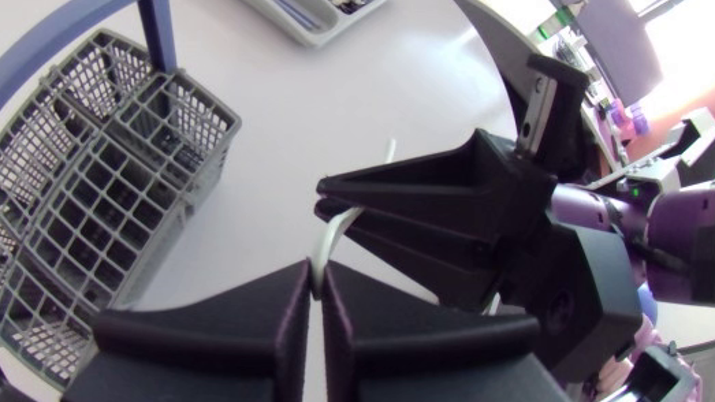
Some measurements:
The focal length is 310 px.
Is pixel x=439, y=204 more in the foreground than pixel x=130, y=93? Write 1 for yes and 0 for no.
1
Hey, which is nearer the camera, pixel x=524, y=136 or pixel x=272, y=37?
pixel x=524, y=136
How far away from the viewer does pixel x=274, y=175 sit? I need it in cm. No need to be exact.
about 31 centimetres
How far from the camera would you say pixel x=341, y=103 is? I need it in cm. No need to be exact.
about 38 centimetres
